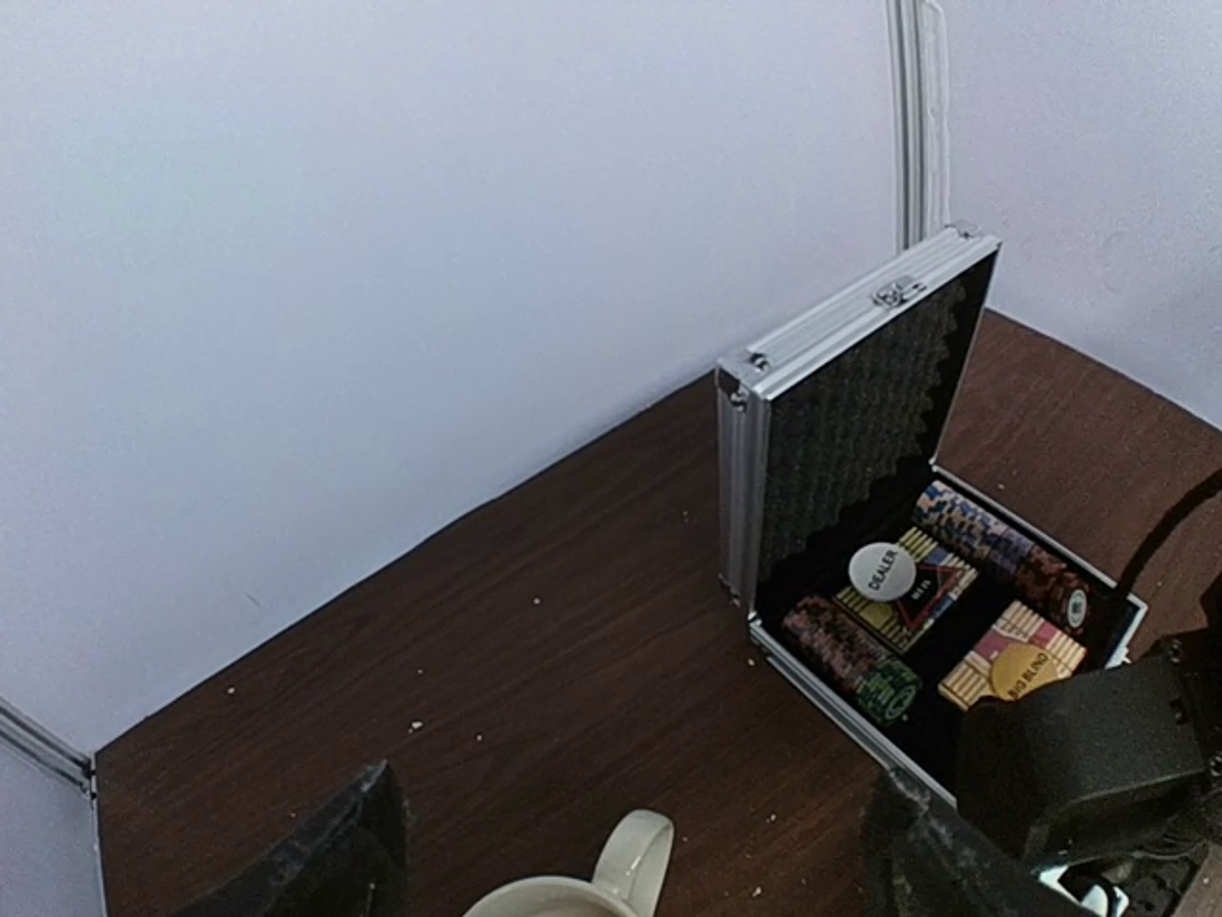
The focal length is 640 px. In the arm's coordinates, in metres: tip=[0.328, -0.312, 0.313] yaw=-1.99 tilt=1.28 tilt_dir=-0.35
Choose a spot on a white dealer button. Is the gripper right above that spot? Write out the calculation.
White dealer button: at (881, 568)
Where the gripper would land: below the image
Gap right in the image ≈ 0.119 m
Gap up in the image ≈ 0.237 m
Image right, in the arm's axes = (cos(yaw), sin(yaw)) = (cos(-1.99), sin(-1.99)) = (-0.407, -0.913)
Image up, in the arm's axes = (-sin(yaw), cos(yaw)) = (0.913, -0.407)
Move = gap right × image right + gap up × image up = 0.119 × (-0.407, -0.913) + 0.237 × (0.913, -0.407) = (0.168, -0.205) m
Target = tip + move = (0.328, -0.312) + (0.168, -0.205) = (0.496, -0.517) m
Length of the move = √(0.168² + (-0.205)²) = 0.265 m
Lined up (within 0.02 m)? 0.265 ≥ 0.02, so no
